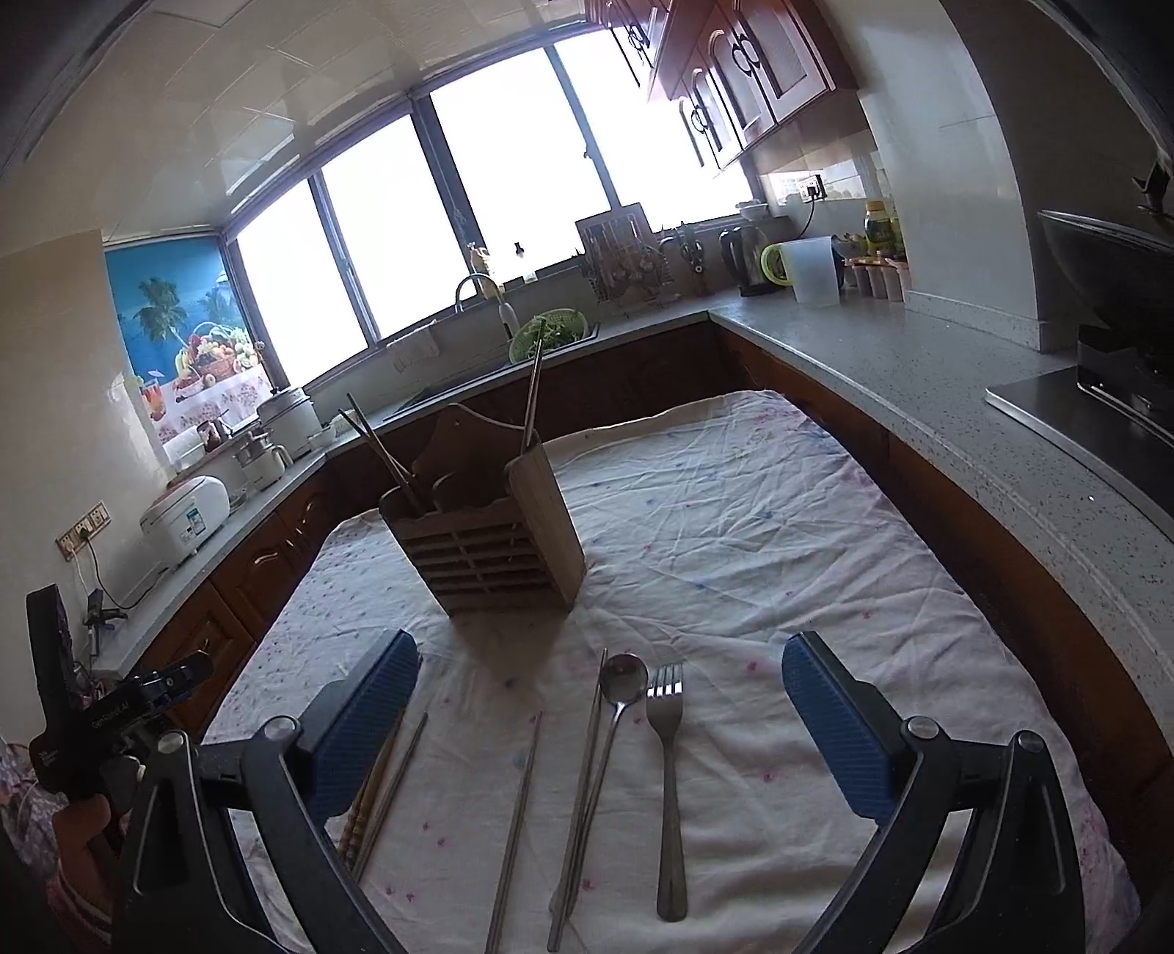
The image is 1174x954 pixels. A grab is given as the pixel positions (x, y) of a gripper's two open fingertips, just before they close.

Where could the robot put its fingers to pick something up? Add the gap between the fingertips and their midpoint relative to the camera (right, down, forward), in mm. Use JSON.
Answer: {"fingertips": [[575, 680], [679, 676]], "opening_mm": 76, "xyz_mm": [19, 120, 293]}

